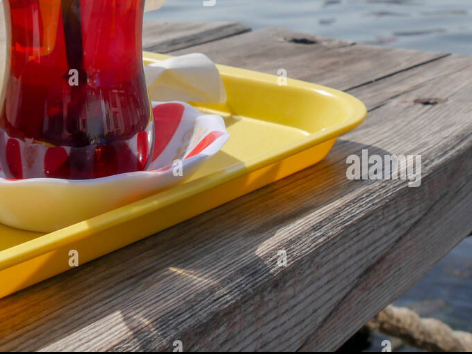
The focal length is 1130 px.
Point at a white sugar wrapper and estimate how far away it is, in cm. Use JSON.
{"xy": [185, 79], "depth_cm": 49.5}
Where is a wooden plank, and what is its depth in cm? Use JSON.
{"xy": [306, 218], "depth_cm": 40.4}
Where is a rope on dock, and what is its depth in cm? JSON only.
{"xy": [428, 332], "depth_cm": 83.6}
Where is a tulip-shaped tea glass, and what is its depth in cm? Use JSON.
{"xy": [74, 55], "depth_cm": 39.4}
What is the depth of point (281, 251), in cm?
38.2
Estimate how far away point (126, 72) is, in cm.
40.8
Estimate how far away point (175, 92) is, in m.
0.506
